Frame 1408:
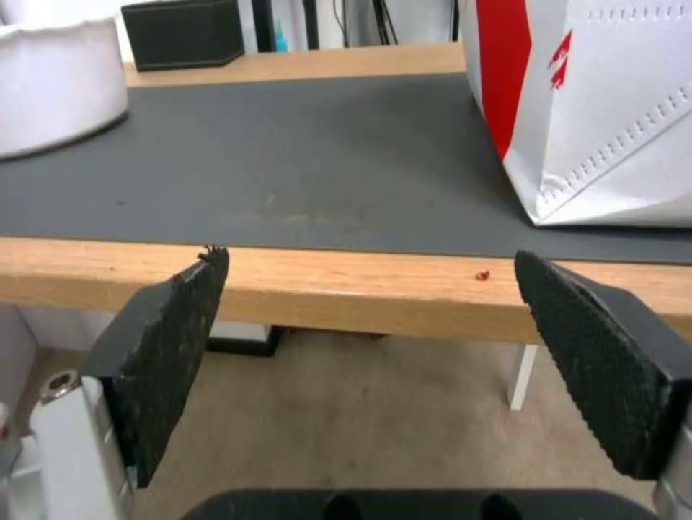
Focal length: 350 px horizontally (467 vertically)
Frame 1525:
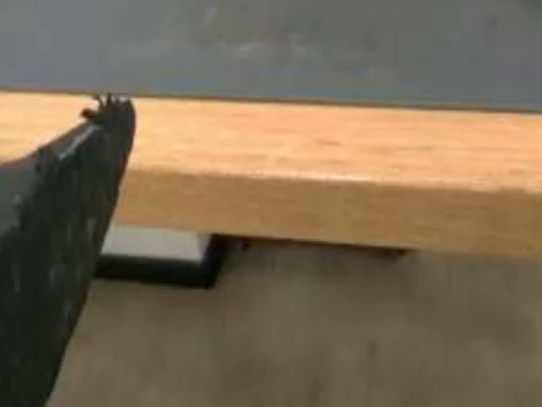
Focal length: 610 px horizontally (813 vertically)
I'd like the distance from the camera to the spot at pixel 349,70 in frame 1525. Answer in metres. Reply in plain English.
The scene depth at the spot at pixel 349,70 in frame 1525 is 0.261 meters.
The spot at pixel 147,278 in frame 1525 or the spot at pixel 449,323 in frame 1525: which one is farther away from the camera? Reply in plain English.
Ranking the spot at pixel 147,278 in frame 1525 and the spot at pixel 449,323 in frame 1525 by depth, the farther comes out as the spot at pixel 147,278 in frame 1525.
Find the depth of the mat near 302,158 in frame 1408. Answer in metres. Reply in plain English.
The distance from the camera to the mat near 302,158 in frame 1408 is 0.355 meters.
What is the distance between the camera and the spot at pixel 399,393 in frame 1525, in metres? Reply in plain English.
Relative to the camera, the spot at pixel 399,393 in frame 1525 sits at a depth of 1.104 meters.
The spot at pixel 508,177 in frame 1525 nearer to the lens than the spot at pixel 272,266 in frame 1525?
Yep
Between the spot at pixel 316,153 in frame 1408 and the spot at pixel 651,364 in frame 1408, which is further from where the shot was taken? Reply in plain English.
Of the spot at pixel 651,364 in frame 1408 and the spot at pixel 316,153 in frame 1408, the more distant from the viewpoint is the spot at pixel 316,153 in frame 1408.
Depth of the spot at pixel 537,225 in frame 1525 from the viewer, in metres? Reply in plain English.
Along the camera's viewing axis, the spot at pixel 537,225 in frame 1525 is 0.221 meters out.
